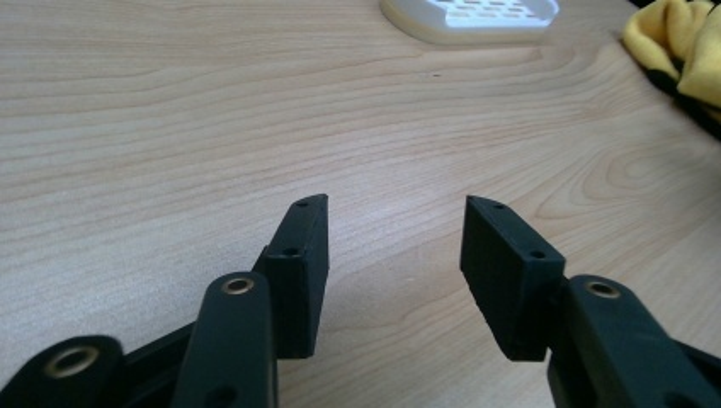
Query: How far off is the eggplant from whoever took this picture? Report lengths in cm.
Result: Eggplant not visible
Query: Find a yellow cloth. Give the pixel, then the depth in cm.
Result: (681, 43), 33.8 centimeters
